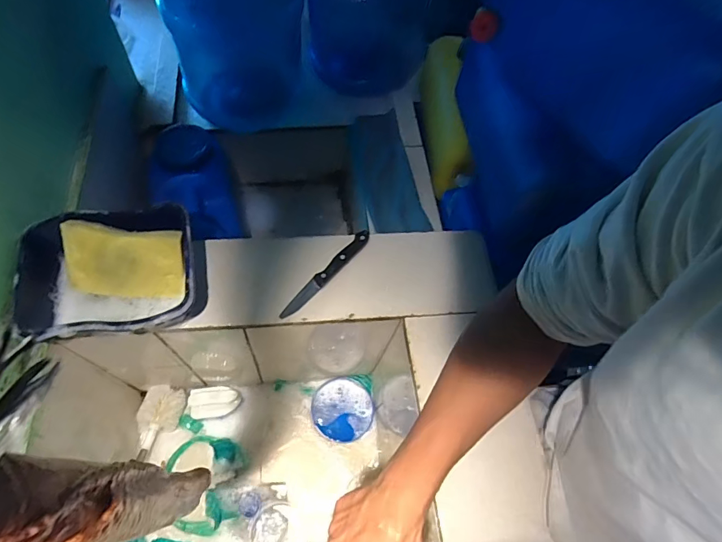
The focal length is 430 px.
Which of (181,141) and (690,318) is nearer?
(690,318)

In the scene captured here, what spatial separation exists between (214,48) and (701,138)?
2.570ft

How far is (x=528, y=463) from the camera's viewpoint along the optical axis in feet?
1.81

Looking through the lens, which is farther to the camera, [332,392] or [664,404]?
[332,392]

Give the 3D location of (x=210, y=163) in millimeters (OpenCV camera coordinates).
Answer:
(-326, -232, 912)

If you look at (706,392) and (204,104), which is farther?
(204,104)

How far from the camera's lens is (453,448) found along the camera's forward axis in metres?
0.41

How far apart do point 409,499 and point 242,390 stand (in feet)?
1.87

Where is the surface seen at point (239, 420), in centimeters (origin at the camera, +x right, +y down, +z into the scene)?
(-24.5, 29.9, 84.4)

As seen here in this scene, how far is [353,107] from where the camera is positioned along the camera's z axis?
3.314 ft

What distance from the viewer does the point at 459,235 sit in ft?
2.21

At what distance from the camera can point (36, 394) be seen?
0.10m

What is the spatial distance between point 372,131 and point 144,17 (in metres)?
0.67

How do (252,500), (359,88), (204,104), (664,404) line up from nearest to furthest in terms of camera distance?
(664,404) < (252,500) < (204,104) < (359,88)

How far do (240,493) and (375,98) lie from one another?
2.953ft

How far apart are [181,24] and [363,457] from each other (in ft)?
2.84

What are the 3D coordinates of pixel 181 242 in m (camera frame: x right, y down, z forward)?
(-0.221, -0.035, 0.514)

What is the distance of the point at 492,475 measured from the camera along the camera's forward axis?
0.54 meters

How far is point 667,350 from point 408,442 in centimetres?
23.1

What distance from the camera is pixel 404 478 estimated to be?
399mm

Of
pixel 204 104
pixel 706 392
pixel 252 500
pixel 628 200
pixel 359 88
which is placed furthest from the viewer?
pixel 359 88

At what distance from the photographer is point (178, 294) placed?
0.56m

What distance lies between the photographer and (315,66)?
1.02m
